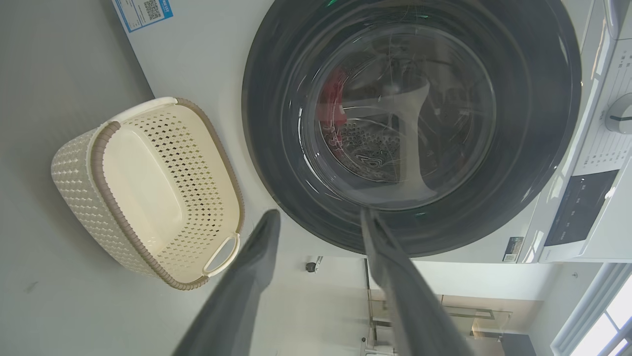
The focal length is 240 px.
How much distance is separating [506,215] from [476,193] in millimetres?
53

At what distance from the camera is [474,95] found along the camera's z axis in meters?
0.32

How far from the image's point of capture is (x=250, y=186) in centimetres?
45.6

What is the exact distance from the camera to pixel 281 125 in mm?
387

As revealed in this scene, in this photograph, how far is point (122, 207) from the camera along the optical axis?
42.7 centimetres

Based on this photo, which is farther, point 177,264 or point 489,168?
point 177,264

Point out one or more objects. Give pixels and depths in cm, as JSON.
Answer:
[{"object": "control panel", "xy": [577, 207], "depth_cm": 37.5}]

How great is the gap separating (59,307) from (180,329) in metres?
0.26

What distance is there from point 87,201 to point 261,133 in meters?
0.24

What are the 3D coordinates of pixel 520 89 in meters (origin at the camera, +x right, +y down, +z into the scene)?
(0.258, -0.128, 0.289)

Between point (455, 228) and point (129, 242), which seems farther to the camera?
point (455, 228)

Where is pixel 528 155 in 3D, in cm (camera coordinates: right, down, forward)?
(29.2, -4.9, 31.7)

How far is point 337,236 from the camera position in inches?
17.40

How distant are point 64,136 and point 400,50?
1.705 ft

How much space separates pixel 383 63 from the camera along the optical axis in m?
0.34

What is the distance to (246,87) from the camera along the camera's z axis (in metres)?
0.33

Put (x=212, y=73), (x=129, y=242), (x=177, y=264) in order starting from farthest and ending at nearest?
(x=177, y=264) → (x=212, y=73) → (x=129, y=242)

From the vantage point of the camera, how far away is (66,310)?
1.087ft
